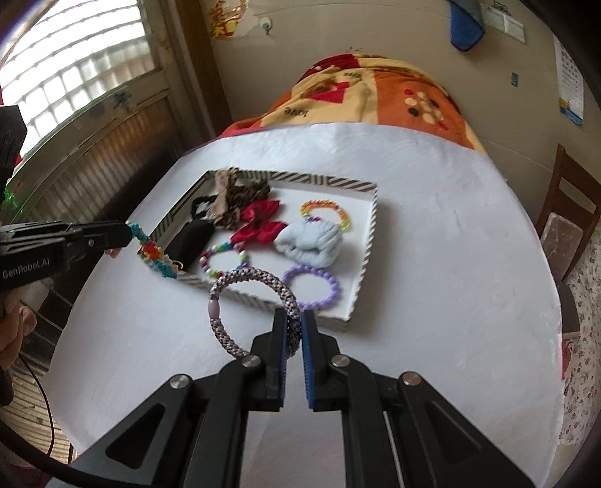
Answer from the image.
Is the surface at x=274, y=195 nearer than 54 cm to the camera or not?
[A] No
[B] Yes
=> [B]
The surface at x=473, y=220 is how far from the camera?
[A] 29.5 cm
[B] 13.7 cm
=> [A]
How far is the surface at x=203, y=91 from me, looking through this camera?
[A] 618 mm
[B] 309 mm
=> [A]
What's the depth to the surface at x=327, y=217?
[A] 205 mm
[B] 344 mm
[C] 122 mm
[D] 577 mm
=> [B]
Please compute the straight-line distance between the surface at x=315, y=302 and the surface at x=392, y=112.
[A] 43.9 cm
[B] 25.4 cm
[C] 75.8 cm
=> [A]
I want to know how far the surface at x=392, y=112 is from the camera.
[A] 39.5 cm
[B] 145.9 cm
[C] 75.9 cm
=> [A]
